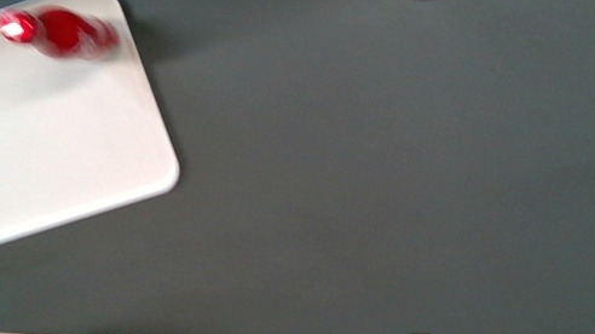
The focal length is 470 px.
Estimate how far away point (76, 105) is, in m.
0.582
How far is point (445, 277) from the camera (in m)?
0.653
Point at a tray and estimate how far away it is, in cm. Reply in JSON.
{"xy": [26, 143], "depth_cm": 58.9}
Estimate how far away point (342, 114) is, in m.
0.600
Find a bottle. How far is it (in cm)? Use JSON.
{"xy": [61, 32], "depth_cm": 45.9}
